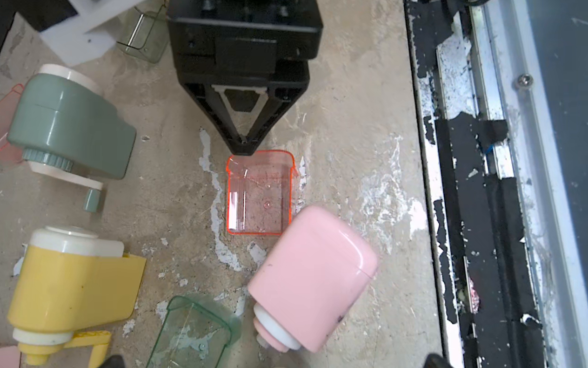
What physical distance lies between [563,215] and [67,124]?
367 mm

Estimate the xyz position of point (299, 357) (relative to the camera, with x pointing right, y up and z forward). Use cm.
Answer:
(0.4, -12.4, 23.5)

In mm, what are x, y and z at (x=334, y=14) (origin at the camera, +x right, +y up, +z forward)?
(37, 148, 302)

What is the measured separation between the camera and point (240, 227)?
267mm

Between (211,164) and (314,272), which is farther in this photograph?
(211,164)

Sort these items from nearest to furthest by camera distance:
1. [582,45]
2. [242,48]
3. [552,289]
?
[242,48], [552,289], [582,45]

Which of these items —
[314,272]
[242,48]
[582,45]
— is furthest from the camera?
[582,45]

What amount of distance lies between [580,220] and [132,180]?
361 millimetres

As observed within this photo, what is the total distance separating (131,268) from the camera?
0.253 m

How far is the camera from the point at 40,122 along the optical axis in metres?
0.225

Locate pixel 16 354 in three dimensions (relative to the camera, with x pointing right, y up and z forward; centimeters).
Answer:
(-25.4, -14.6, 26.7)

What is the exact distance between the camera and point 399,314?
0.231 m

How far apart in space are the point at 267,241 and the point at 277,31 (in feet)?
0.547

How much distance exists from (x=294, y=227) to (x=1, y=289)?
1.056 feet

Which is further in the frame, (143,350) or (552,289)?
(143,350)

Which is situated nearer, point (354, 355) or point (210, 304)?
point (354, 355)

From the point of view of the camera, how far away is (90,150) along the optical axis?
252 mm

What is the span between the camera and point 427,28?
11.10 inches

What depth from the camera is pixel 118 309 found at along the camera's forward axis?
24.4cm

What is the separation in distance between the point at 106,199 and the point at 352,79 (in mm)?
256

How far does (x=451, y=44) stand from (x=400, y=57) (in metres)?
0.041

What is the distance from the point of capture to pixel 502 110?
25.2 centimetres

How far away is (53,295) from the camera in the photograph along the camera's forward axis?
7.59 inches
